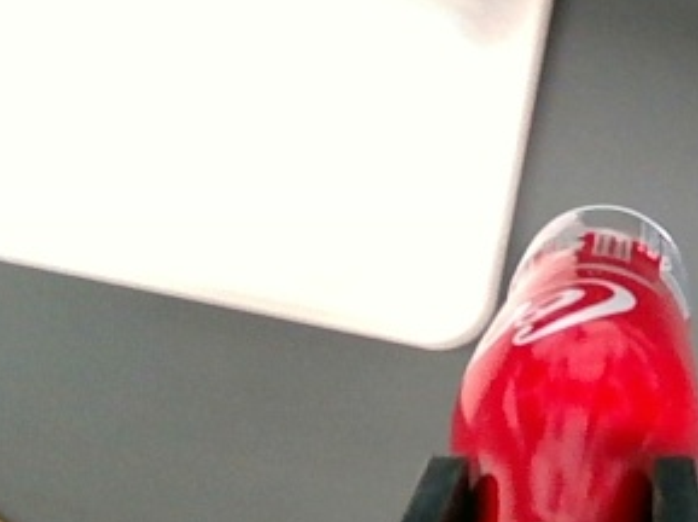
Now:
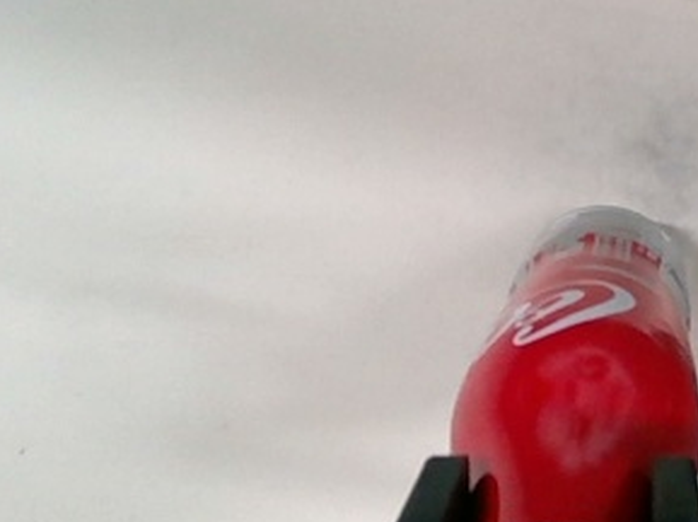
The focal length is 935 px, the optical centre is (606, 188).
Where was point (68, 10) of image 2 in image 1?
out of view
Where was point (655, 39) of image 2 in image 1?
out of view
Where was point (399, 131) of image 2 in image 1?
out of view
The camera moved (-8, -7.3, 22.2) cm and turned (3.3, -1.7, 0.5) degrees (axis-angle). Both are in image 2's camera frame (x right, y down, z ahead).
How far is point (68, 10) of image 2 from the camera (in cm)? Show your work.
Match in image 1: out of view, so can't triangulate
Estimated depth ≈ 32.3 cm
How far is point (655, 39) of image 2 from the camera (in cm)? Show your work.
Match in image 1: out of view, so can't triangulate
Estimated depth ≈ 31.1 cm
